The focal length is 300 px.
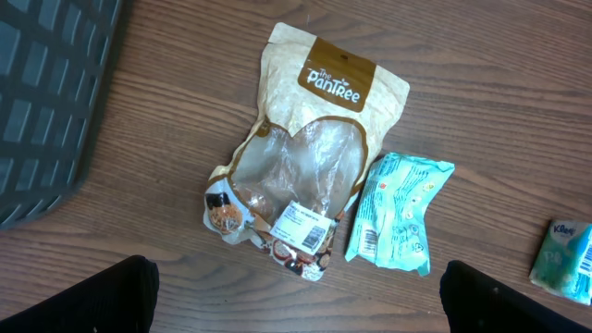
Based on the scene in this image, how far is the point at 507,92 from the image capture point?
1.093ft

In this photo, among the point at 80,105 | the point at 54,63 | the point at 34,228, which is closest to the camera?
the point at 54,63

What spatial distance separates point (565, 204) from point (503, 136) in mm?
107

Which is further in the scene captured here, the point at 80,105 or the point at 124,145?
the point at 124,145

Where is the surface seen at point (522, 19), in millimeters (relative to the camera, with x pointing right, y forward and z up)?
(255, 337, 167)

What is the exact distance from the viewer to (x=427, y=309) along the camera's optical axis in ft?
1.05

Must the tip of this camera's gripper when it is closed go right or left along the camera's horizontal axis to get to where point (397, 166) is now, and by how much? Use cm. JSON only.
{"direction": "right", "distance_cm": 9.6}

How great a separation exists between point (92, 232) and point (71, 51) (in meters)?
0.17

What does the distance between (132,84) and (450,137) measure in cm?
33.8

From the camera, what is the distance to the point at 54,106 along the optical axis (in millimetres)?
205

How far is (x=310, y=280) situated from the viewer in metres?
0.31

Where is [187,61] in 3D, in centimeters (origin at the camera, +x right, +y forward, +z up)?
(-11.2, 30.4, 10.8)

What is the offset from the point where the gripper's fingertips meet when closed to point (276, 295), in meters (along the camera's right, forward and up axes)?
(-0.021, 0.212, -0.098)

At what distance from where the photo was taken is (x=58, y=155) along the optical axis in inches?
8.87

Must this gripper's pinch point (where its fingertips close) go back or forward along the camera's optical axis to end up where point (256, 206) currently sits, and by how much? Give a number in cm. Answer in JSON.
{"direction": "forward", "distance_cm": 18.3}

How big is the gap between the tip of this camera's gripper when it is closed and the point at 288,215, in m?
0.18

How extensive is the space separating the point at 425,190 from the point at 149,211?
0.27 meters

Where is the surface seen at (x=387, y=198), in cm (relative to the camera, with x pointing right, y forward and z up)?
(8.6, 28.8, -3.0)

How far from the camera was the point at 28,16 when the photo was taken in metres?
0.17

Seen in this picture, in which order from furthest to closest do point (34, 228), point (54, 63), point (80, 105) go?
1. point (34, 228)
2. point (80, 105)
3. point (54, 63)

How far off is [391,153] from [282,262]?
150 mm

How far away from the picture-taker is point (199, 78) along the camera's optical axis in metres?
0.30

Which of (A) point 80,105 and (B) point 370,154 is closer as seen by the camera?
(A) point 80,105

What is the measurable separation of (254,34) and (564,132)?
1.190ft

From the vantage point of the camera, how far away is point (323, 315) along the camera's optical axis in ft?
1.02

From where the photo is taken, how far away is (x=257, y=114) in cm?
30.9

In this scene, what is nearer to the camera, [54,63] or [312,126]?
[54,63]
